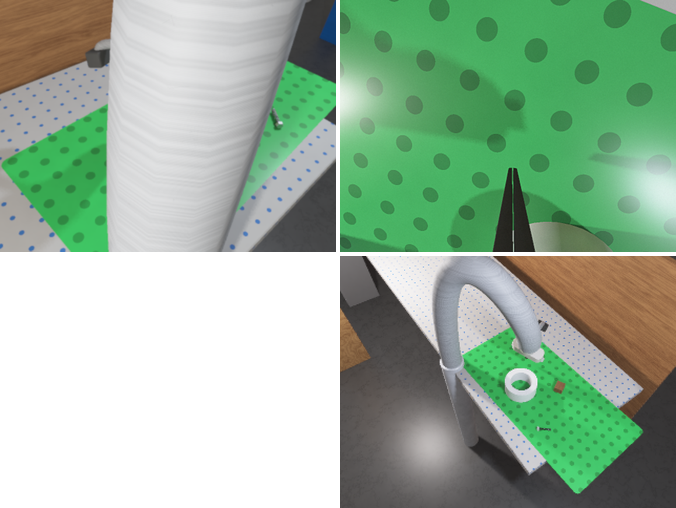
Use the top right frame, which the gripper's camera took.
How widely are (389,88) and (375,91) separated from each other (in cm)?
1.3

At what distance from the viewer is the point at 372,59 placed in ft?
0.50

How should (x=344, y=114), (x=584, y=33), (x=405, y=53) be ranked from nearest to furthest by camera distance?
(x=584, y=33) → (x=405, y=53) → (x=344, y=114)

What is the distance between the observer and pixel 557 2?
0.12 metres

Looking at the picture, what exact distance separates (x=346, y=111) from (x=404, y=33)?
89 mm

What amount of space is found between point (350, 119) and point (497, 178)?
140 millimetres

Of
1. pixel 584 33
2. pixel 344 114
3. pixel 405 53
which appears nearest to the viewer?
pixel 584 33

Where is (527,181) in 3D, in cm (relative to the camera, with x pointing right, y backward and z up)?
(1.6, -15.6, -4.4)

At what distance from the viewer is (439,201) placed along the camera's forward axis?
17.7cm

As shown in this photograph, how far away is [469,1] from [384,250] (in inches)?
9.91

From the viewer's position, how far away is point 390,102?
160mm

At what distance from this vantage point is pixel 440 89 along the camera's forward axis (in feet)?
0.49

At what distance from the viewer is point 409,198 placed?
182mm

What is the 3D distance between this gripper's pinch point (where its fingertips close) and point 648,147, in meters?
0.10

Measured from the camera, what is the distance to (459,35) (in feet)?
0.45

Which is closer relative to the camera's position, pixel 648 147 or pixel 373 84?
pixel 648 147

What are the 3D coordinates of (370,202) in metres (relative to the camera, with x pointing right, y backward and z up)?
(-0.136, -0.192, -0.076)

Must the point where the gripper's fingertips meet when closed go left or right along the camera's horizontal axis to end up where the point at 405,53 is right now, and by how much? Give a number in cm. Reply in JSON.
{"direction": "left", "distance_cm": 8.1}

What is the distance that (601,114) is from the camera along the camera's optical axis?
0.438ft

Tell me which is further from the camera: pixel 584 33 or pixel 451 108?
pixel 451 108

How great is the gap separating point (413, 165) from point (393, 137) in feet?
0.10

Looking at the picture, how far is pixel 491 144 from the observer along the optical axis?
6.05 inches

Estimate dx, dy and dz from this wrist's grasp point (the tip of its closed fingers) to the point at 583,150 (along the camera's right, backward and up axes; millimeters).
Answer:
(53, -16, 11)

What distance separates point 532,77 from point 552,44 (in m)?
0.03

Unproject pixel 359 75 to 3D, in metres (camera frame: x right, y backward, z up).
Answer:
(-0.122, -0.159, 0.041)
